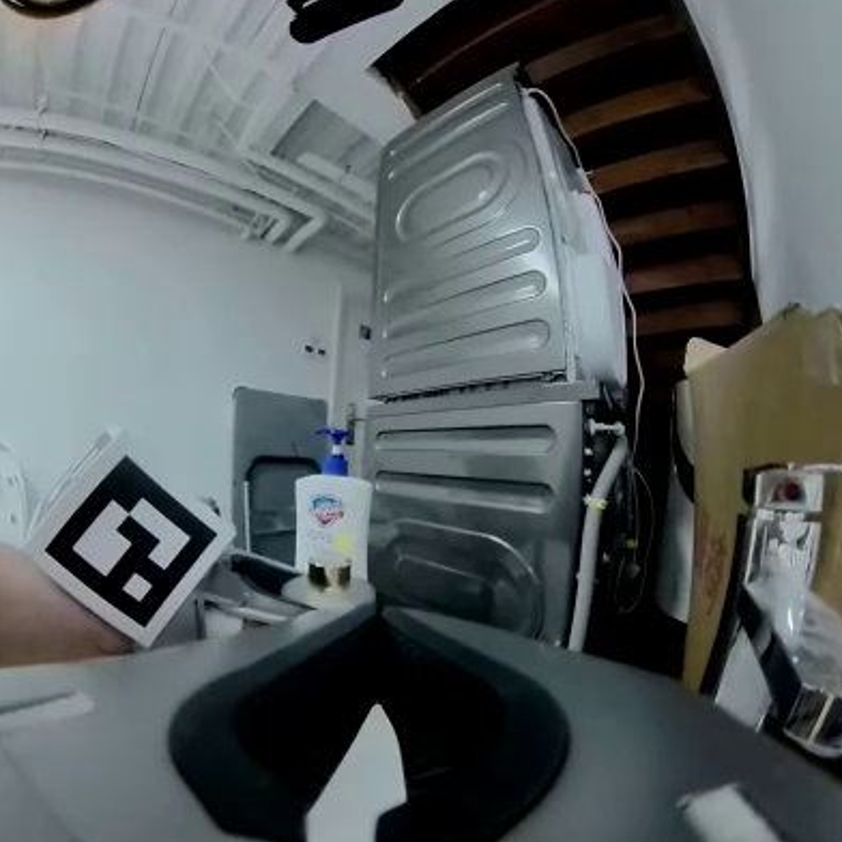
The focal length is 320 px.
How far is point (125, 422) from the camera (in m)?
1.484
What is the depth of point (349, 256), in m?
2.457
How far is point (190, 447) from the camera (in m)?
1.717
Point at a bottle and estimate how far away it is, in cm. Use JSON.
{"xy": [329, 501], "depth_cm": 36.5}
